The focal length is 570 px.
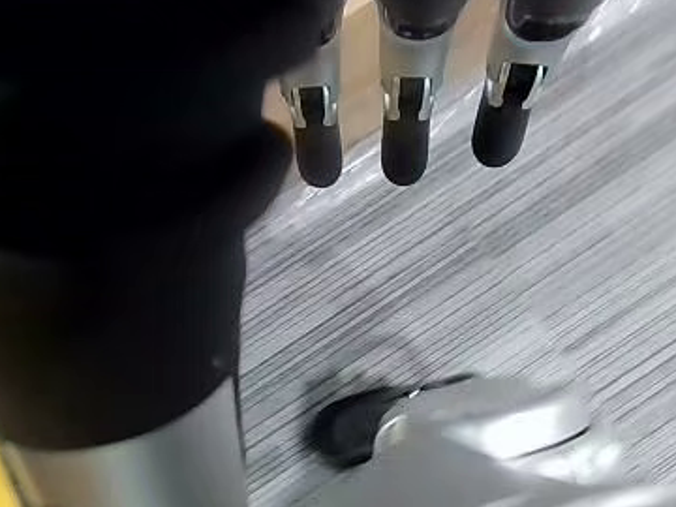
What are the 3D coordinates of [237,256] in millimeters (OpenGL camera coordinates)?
(-11, 0, -66)

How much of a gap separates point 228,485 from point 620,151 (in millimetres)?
603

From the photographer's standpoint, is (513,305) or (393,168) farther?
(513,305)

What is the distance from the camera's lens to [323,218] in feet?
1.967

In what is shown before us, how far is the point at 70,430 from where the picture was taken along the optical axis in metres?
0.062

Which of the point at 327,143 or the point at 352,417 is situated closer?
the point at 327,143

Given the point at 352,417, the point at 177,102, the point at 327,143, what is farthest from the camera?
the point at 352,417

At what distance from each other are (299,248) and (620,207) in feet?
1.083

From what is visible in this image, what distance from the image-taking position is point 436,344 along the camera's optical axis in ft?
1.797

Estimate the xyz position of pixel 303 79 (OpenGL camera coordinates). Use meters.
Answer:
(-0.008, 0.040, -0.132)

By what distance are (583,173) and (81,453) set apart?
59.3cm

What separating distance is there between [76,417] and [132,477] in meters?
0.010

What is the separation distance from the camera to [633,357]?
20.65 inches

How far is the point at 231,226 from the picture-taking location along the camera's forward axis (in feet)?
0.202

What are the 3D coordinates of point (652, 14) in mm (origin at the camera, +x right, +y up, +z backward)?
(344, 262, -610)

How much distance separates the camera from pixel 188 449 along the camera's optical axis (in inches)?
2.63

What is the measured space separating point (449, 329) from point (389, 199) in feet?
0.489

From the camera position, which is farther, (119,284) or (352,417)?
(352,417)

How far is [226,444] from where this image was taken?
7.2cm

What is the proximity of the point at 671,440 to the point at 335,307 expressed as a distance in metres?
0.339

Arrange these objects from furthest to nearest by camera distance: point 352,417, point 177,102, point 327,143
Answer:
point 352,417, point 327,143, point 177,102

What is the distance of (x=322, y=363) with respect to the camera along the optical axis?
0.557 meters

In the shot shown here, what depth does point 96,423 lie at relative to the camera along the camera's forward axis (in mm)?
62
